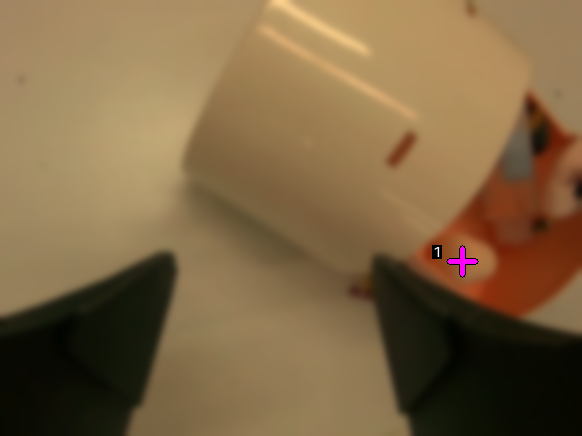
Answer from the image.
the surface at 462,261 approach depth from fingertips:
6cm.
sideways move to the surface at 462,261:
Right by 14cm.
